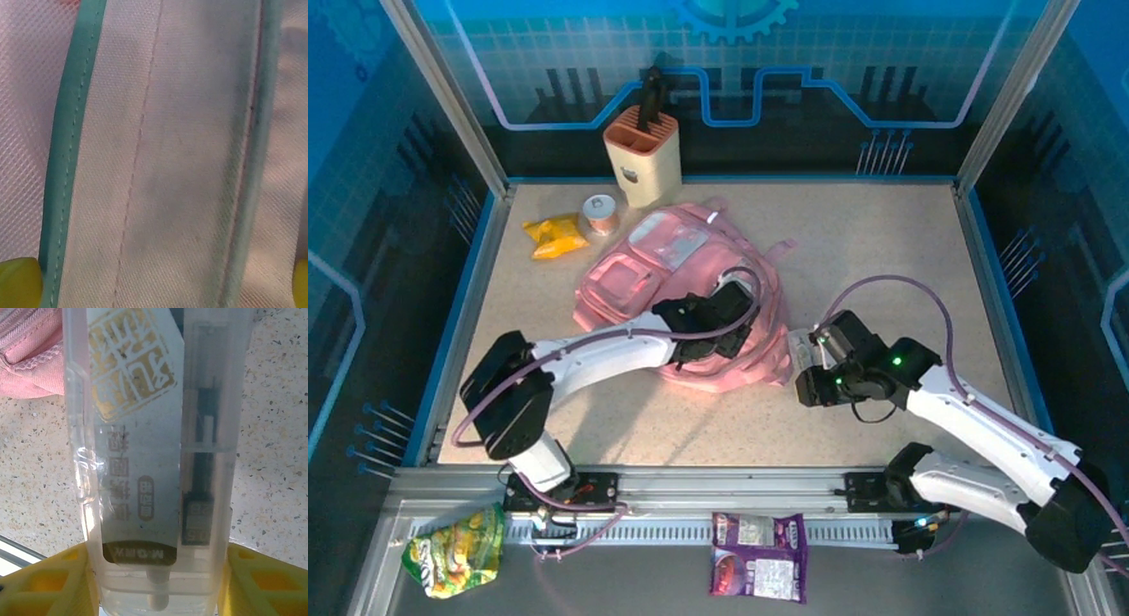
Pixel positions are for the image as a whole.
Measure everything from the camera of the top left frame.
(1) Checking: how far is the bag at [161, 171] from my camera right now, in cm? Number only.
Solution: 9.6
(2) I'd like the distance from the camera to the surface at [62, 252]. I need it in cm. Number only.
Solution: 9.6
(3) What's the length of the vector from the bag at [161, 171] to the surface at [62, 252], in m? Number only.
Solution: 0.040
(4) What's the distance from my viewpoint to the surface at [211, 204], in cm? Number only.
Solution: 9.5
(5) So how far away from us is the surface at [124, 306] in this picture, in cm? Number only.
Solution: 9.5
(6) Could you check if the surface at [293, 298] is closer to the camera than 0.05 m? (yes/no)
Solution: No.
